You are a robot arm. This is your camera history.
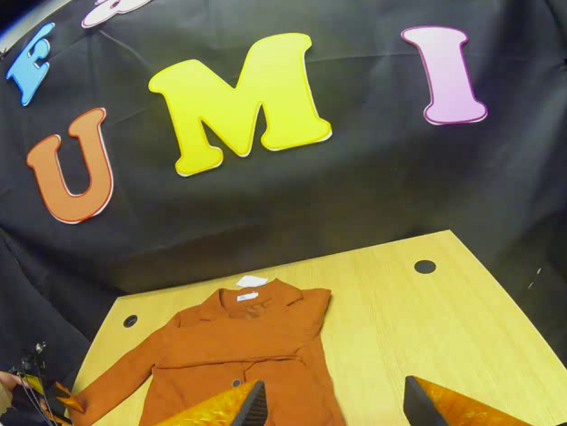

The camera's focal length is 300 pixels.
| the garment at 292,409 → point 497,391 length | 0.333 m |
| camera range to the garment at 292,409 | 0.356 m |
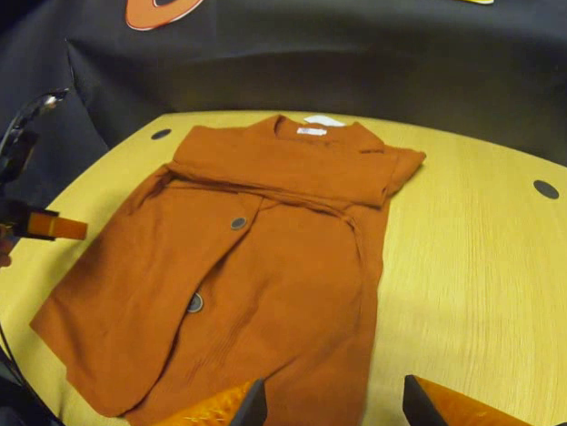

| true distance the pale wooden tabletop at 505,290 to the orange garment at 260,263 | 0.266 m |
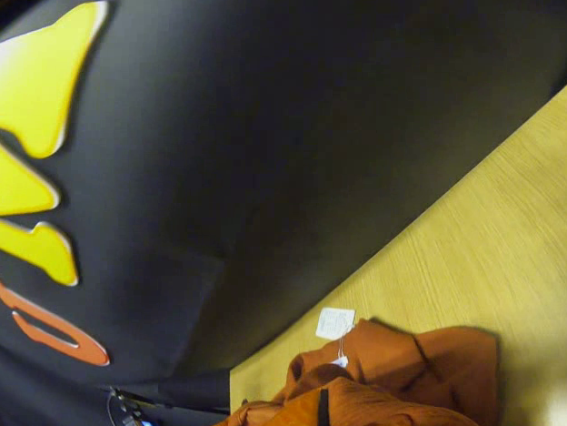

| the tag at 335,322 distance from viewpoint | 0.349 m |
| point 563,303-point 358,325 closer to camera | point 563,303 |
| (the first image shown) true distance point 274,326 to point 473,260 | 0.508 m |
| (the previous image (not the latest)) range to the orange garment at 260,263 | 0.289 m |
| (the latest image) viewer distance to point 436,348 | 0.190 m |
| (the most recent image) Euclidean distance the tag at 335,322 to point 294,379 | 0.113 m |
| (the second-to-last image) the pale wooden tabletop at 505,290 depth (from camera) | 0.236 m |
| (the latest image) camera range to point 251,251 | 0.284 m |
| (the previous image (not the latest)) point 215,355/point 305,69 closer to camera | point 215,355 |
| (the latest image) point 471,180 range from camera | 0.243 m |
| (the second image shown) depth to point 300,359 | 0.204 m |
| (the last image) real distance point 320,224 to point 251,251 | 0.074 m |
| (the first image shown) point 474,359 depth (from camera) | 0.352 m |
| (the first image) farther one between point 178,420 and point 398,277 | point 398,277 |
